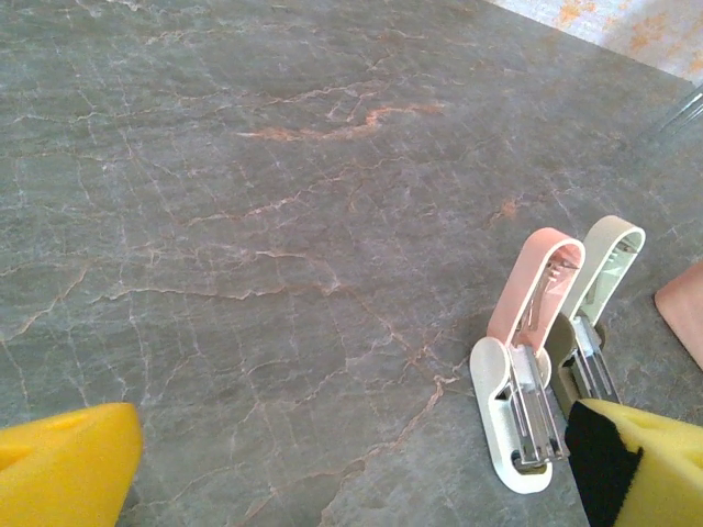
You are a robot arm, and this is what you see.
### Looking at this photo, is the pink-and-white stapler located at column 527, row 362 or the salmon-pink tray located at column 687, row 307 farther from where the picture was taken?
The salmon-pink tray is the farther one.

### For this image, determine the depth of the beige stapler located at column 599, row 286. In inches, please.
Roughly 8.7 inches.

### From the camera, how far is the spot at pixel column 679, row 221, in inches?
Depth: 15.6 inches.

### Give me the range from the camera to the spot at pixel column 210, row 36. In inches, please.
I'd say 10.9 inches.

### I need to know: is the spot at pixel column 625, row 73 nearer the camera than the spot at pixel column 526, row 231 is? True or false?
False

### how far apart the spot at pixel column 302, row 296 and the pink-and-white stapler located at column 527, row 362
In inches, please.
Estimated: 4.3 inches.

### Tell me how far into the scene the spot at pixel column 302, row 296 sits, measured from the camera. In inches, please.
The depth is 7.8 inches.

